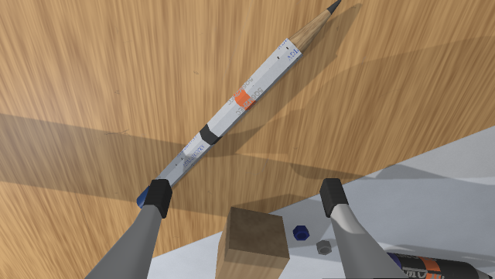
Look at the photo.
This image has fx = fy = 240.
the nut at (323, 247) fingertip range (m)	0.093
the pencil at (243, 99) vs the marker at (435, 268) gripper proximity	pencil
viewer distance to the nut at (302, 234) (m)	0.171
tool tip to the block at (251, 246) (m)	0.040
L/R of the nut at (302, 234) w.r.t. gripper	right
